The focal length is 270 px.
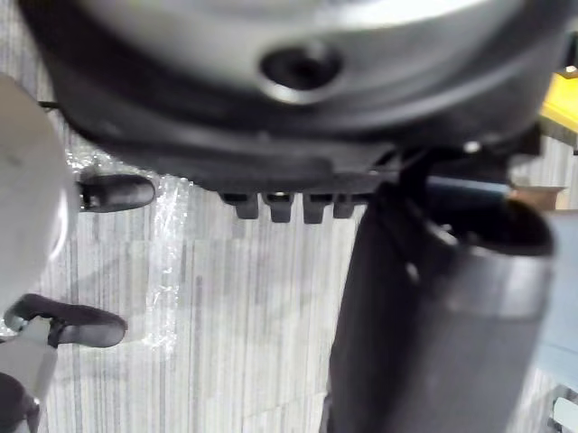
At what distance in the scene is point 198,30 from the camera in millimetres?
36

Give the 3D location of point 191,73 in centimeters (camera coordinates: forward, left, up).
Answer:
(4.0, 1.6, 2.3)

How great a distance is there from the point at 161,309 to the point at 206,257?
6.06 inches

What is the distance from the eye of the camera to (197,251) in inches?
24.77

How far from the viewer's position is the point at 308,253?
0.77 metres

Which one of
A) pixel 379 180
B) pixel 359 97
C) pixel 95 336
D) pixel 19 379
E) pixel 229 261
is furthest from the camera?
pixel 229 261

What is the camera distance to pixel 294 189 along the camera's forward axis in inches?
3.43

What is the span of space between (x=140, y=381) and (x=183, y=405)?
0.14 metres

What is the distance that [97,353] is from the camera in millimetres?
583

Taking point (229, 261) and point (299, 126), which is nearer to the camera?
point (299, 126)

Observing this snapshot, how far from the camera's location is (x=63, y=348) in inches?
21.96

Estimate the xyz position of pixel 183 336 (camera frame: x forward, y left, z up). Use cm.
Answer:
(65.6, 28.6, -25.7)

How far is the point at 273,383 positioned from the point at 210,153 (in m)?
0.90

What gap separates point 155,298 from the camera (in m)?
0.61

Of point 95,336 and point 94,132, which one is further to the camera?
point 95,336

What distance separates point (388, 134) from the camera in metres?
0.05

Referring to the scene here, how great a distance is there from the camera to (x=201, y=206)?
61.4 centimetres

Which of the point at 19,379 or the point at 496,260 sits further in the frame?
the point at 19,379

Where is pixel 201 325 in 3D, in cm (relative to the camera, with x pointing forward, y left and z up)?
(67.1, 24.8, -23.4)

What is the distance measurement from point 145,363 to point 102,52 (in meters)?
0.76

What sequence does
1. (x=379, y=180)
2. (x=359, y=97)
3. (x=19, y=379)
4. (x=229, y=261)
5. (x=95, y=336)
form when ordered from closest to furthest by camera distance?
(x=359, y=97)
(x=379, y=180)
(x=19, y=379)
(x=95, y=336)
(x=229, y=261)

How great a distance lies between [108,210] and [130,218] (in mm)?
68

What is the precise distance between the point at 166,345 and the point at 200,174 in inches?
28.01
